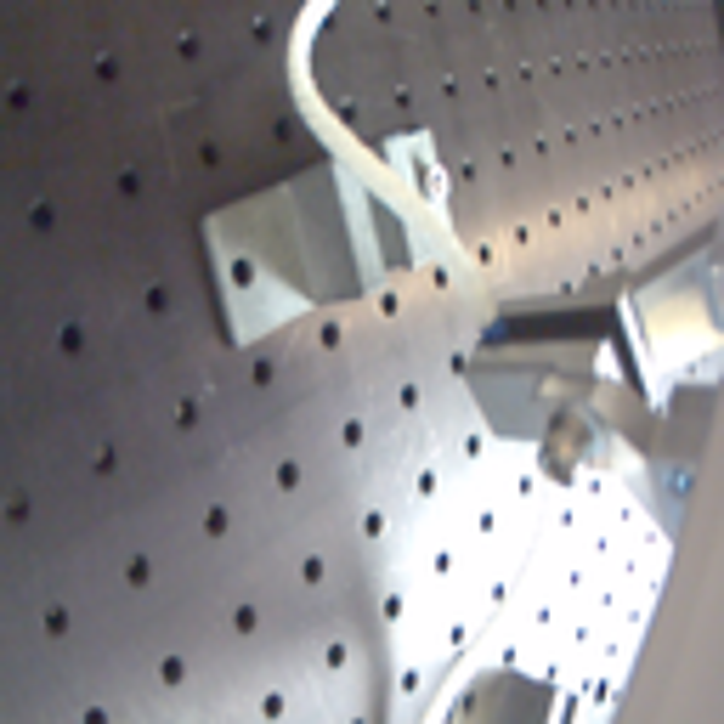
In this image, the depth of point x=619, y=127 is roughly 28 centimeters.
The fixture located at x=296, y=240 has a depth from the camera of 17 centimeters.
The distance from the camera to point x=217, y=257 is 15 centimeters.
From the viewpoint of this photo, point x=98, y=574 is 14 centimeters away.
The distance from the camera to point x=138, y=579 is 15 centimeters.
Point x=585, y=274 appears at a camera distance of 26 centimeters.
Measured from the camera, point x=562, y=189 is 25 centimeters away.
